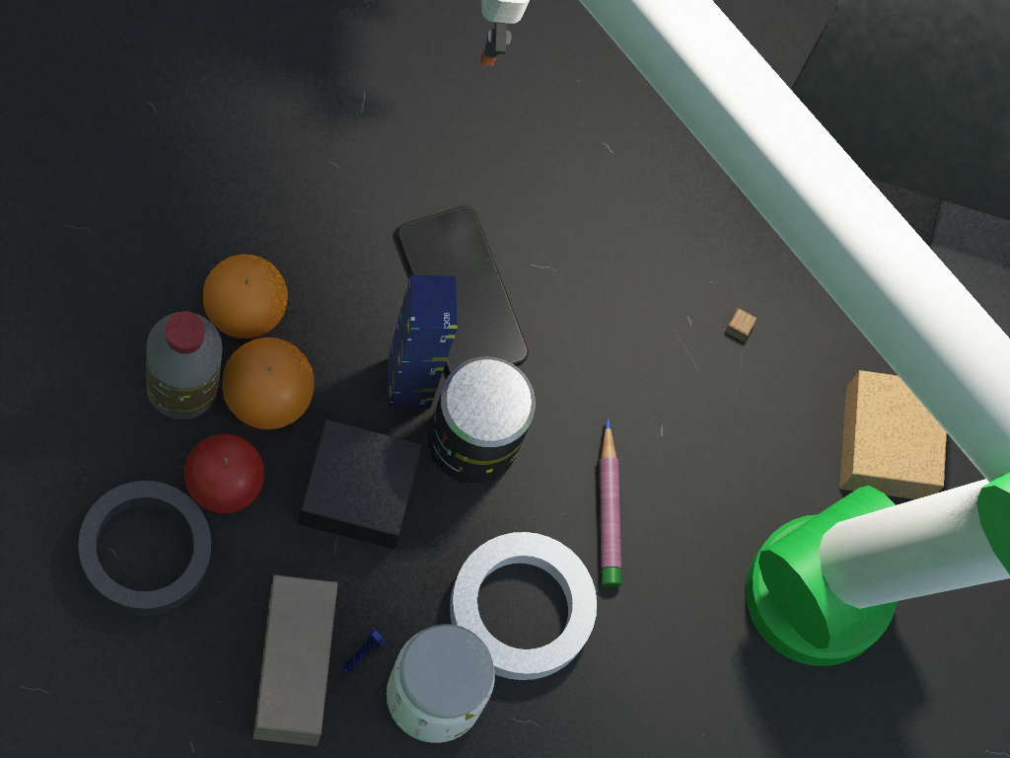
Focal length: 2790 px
Distance between pixel (x=480, y=255) and the can @ (x=480, y=419) please
Answer:
about 0.2m
Tell me how far into the scene the bottle @ (x=182, y=365) sits, measured from the camera.
Answer:
about 2.1m
What's the distance to the phone @ (x=476, y=283) from the camera position?
Answer:
about 2.3m
From the camera's viewpoint, is pixel (x=724, y=59) closer in than pixel (x=480, y=255)?
Answer:
yes
please estimate depth for the can @ (x=480, y=419)
Answer:
about 2.1m
pixel (x=491, y=642) or pixel (x=968, y=450) nearer to camera
Answer:
pixel (x=968, y=450)
